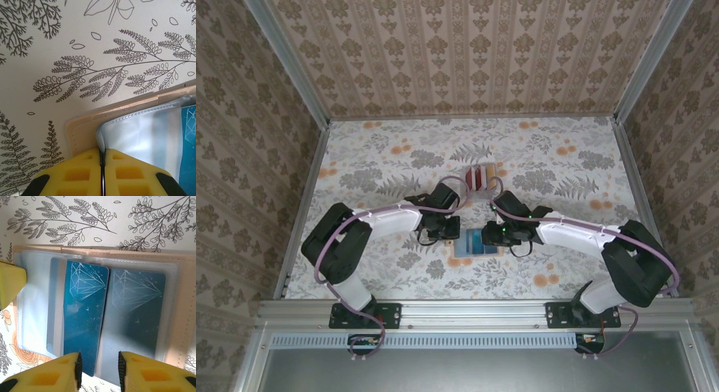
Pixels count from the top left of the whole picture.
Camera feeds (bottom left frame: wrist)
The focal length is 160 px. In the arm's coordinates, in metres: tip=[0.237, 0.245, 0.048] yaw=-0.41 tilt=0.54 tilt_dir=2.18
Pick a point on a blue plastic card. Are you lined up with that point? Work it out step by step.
Blue plastic card: at (84, 318)
Spot straight below the gripper: (119, 337)
Offset right in the picture ≈ -0.026 m
Offset up in the picture ≈ 0.014 m
Picture right, in the arm's axes = (cos(yaw), sin(yaw)) = (cos(-0.41), sin(-0.41)) = (0.917, -0.399)
Picture up, in the arm's axes = (-sin(yaw), cos(yaw)) = (0.399, 0.917)
Move = offset right × picture right + offset up × picture up = -0.026 × (0.917, -0.399) + 0.014 × (0.399, 0.917) = (-0.018, 0.023) m
Target = tip + move = (0.237, 0.245) + (-0.018, 0.023) = (0.219, 0.268) m
Distance to move = √((-0.018)² + 0.023²) = 0.029 m
Lined up (within 0.02 m)? 0.029 ≥ 0.02, so no
